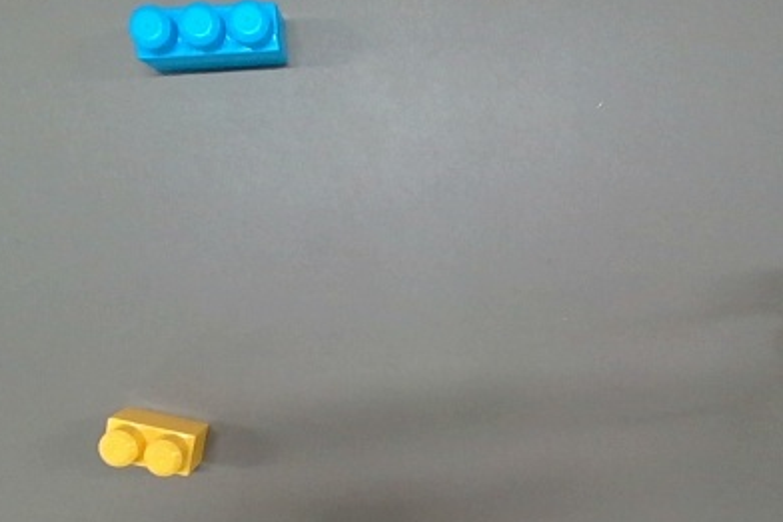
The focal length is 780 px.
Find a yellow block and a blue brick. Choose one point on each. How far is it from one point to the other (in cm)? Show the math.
Yellow block: pixel (160, 443), depth ≈ 53.7 cm
Blue brick: pixel (200, 37), depth ≈ 50.1 cm
Offset in the image plane ≈ 27.1 cm
Depth offset = 53.7 − 50.1 = 3.6 cm
Distance = √(offset in the image plane² + depth offset²) = √(27.1² + 3.6²) = 27.3 cm
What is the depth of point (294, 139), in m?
0.561
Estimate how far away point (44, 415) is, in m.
0.581
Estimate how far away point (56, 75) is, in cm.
54.8
